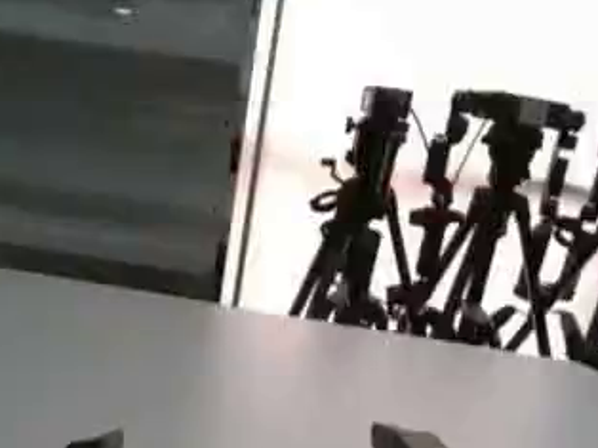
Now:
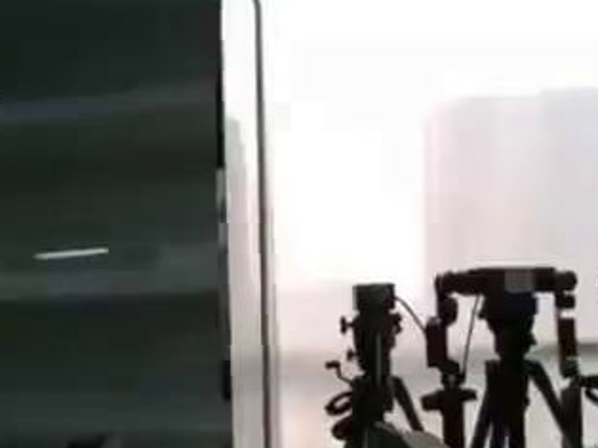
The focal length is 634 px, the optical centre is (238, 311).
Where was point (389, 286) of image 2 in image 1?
[407, 94]
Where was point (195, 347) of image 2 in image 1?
[188, 118]
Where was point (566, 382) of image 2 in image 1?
[541, 219]
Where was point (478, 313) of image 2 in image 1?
[482, 137]
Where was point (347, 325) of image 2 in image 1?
[353, 125]
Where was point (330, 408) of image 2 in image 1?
[314, 204]
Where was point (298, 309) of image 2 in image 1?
[298, 96]
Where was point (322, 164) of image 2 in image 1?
out of view
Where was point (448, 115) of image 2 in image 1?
out of view
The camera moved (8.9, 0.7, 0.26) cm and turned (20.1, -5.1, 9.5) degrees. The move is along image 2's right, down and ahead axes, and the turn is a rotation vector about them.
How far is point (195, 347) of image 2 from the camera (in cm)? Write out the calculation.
In image 1: (188, 118)
Lens distortion: small
Without the rotation = (188, 118) rotated by (-20.1, 5.1, -9.5) degrees = (234, 351)
Shift in x = 234 - 195 = 39 px
Pixels from centre = 234 - 238 = -4 px
Depth = (focal length * move right - pixels from centre * move ahead) / shift = (634 * 8.9 - (-4) * 0.26) / 39 = (5642.6 - (-1.04)) / 39 = 5643.64 / 39 = 144.7 cm
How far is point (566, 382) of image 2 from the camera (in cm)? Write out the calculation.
In image 1: (541, 219)
Lens distortion: small
Without the rotation = (541, 219) rotated by (-20.1, 5.1, -9.5) degrees = (611, 387)
Shift in x = 611 - 566 = 45 px
Pixels from centre = 611 - 238 = 373 px
Depth = (focal length * move right - pixels from centre * move ahead) / shift = (634 * 8.9 - 373 * 0.26) / 45 = (5642.6 - 96.98) / 45 = 5545.62 / 45 = 123.2 cm
